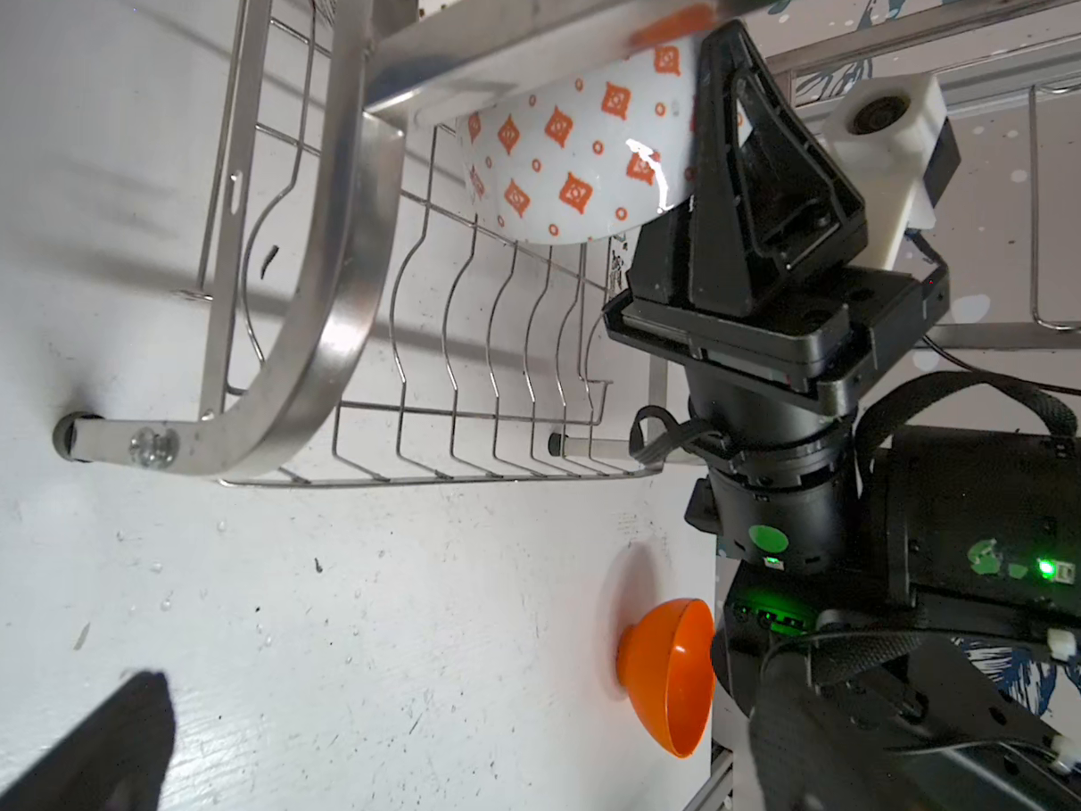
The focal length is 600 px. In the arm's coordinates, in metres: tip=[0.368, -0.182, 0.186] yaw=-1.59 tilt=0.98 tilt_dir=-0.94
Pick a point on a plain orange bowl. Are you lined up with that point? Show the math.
Plain orange bowl: at (661, 649)
Spot straight below the gripper: (60, 537)
Offset right in the image ≈ 0.401 m
Offset up in the image ≈ -0.141 m
Image right, in the arm's axes = (cos(yaw), sin(yaw)) = (cos(-1.59), sin(-1.59)) = (-0.019, -1.000)
Image up, in the arm's axes = (-sin(yaw), cos(yaw)) = (1.000, -0.019)
Move = offset right * image right + offset up * image up = 0.401 * (-0.019, -1.000) + (-0.141) * (1.000, -0.019) = (-0.149, -0.398) m
New position = tip + move = (0.368, -0.182) + (-0.149, -0.398) = (0.219, -0.580) m
Length of the move = sqrt((-0.149)^2 + (-0.398)^2) = 0.425 m
Lined up (within 0.02 m)? 0.425 >= 0.02, so no
